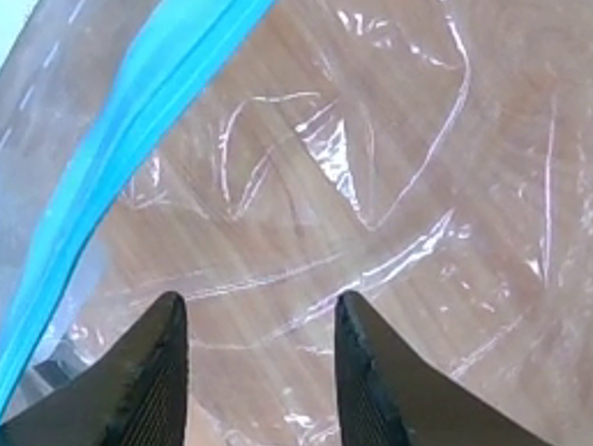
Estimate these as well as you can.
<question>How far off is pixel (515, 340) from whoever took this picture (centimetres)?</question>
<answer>23.4 centimeters</answer>
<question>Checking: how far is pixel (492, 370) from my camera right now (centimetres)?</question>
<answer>23.7 centimeters</answer>
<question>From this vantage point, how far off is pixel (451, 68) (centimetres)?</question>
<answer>23.7 centimeters</answer>
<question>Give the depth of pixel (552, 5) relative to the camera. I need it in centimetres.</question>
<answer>22.6 centimeters</answer>
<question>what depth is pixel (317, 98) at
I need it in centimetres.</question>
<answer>25.3 centimeters</answer>
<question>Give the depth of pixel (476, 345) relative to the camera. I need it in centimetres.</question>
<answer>23.8 centimeters</answer>
